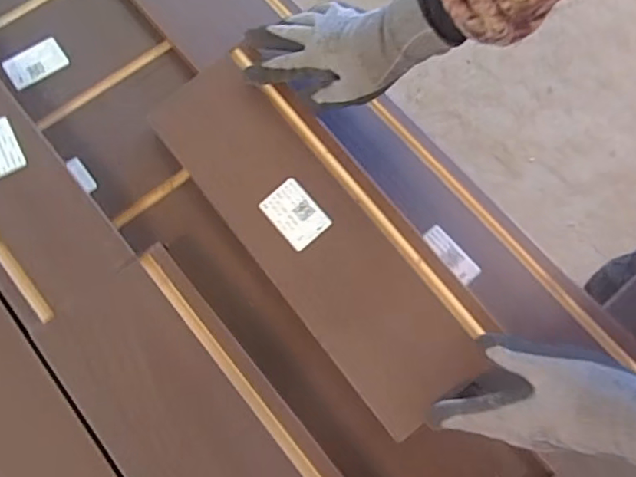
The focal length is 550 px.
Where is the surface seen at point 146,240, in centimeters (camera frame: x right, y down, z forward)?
(-16.5, 0.2, 53.4)

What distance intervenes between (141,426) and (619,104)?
1.24 m

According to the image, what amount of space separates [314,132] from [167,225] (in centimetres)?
17.0

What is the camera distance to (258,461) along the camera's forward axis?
45.0 cm

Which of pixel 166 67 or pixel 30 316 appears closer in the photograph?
pixel 30 316

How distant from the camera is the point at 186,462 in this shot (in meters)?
0.44

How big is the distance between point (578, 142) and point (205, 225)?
0.92 meters

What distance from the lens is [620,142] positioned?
1.14 metres

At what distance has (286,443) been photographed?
45.9 centimetres

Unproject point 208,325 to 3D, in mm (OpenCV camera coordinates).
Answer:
(-98, 78, 497)

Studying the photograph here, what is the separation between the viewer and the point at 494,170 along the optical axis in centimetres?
114.7

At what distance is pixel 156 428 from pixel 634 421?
0.35m

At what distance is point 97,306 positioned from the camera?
49.6cm

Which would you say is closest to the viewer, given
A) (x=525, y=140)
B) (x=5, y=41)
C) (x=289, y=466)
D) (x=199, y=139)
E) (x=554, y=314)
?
(x=289, y=466)

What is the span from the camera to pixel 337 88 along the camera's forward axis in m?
0.48

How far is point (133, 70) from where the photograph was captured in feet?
1.96

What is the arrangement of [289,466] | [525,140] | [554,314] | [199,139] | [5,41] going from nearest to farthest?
1. [289,466]
2. [554,314]
3. [199,139]
4. [5,41]
5. [525,140]

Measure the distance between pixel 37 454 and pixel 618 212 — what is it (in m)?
1.07

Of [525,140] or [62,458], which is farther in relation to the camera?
[525,140]

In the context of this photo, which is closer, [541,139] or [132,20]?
[132,20]

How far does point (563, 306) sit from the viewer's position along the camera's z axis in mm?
498

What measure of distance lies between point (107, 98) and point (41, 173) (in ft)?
0.34

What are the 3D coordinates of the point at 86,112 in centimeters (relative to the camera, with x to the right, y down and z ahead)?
(-23.9, -13.0, 57.6)
